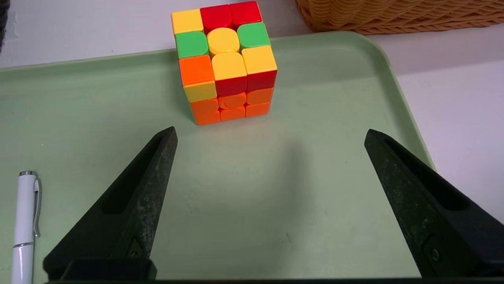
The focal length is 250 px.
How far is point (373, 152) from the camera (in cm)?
11.7
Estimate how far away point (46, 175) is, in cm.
17.7
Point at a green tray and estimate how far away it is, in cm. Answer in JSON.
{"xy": [277, 212], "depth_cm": 17.2}
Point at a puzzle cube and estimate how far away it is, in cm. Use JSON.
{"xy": [226, 58], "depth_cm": 14.9}
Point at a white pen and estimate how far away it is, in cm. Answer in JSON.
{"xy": [28, 186], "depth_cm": 16.7}
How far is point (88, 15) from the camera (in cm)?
23.6
